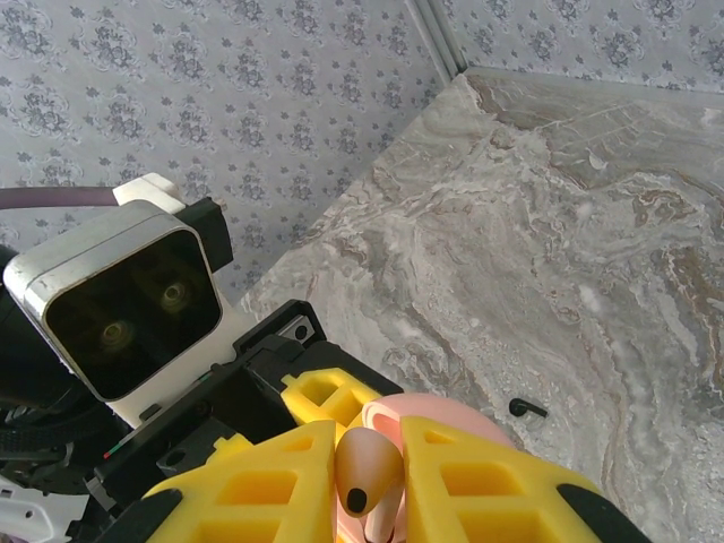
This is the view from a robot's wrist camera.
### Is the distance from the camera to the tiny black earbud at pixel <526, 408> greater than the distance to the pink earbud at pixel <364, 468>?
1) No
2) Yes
2

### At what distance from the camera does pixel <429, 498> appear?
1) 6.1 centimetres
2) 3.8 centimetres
1

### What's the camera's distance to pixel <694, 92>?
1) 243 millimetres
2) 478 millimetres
2

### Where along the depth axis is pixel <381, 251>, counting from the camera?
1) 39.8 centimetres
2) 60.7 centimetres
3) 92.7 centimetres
2

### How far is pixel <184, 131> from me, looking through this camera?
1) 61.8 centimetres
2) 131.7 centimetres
1

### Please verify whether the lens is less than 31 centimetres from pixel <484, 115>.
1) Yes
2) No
2

